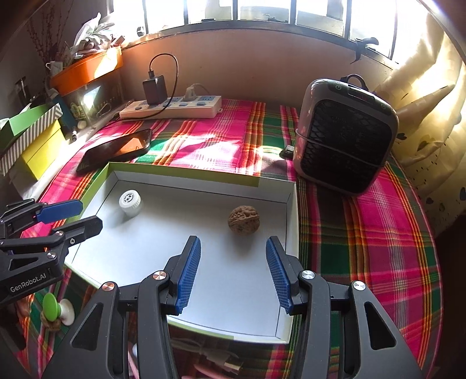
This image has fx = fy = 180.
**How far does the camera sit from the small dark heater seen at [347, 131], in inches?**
About 5.9 in

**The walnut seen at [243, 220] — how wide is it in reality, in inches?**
About 1.1 in

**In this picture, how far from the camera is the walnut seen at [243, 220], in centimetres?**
About 16.0 cm

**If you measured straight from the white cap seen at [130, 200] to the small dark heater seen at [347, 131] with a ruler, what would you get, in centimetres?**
About 24.7 cm

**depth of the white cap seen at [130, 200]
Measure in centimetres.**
About 18.1 cm

